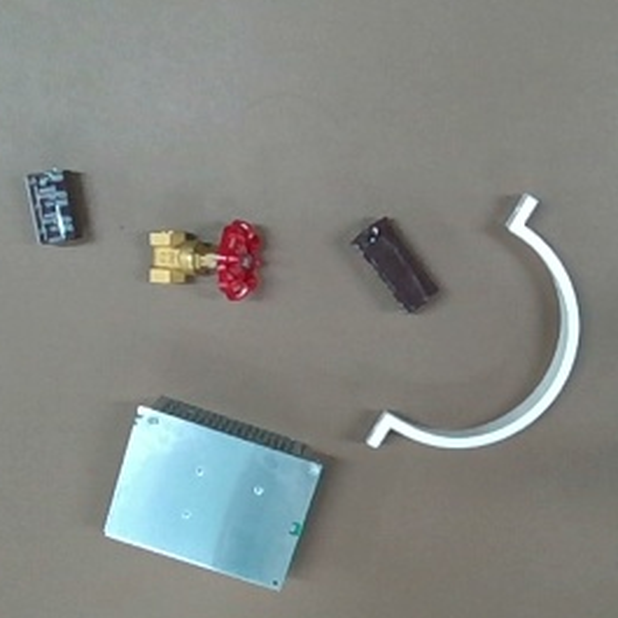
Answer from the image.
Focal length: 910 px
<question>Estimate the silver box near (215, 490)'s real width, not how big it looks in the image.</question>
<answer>129 mm.</answer>
